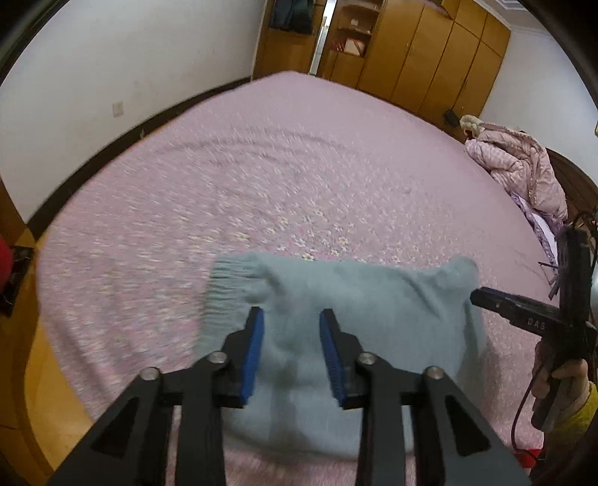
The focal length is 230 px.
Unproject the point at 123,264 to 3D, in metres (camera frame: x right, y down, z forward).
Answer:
(-0.161, 0.010, 0.176)

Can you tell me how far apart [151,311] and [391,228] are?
0.978 feet

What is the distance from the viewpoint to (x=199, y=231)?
21.8cm

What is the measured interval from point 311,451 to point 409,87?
251.0 cm

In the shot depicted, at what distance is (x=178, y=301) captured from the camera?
0.569 feet

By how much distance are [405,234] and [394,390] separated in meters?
0.273

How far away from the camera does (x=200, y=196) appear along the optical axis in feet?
0.809

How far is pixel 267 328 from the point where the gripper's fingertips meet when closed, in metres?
0.048

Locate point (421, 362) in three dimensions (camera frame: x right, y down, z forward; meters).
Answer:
(0.122, 0.102, 0.173)

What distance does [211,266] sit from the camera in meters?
0.197

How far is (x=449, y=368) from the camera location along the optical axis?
17.4cm

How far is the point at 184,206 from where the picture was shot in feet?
0.763

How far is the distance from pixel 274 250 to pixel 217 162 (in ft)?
0.554

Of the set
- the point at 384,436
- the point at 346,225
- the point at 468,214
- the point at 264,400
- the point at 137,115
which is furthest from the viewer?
the point at 137,115

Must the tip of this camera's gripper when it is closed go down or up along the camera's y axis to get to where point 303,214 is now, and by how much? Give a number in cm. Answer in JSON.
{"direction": "up", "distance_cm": 8.1}

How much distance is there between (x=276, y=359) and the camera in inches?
6.15

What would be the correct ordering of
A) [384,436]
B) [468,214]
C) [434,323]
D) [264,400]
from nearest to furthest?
[384,436]
[264,400]
[434,323]
[468,214]

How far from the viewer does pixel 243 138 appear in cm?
34.9

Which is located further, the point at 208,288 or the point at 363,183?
the point at 363,183

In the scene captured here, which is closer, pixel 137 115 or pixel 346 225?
pixel 346 225

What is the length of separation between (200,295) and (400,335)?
18.1 centimetres

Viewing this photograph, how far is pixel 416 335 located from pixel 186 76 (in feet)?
6.036

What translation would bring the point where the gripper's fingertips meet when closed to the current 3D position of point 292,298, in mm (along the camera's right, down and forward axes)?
(0, 2, 54)

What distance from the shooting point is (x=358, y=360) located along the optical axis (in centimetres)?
7.8

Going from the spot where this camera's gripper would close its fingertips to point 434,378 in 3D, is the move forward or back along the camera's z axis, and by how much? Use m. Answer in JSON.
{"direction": "back", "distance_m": 0.067}

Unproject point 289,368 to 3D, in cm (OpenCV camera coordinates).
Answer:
(-0.2, 8.4, 15.3)

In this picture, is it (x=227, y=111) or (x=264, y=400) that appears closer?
(x=264, y=400)
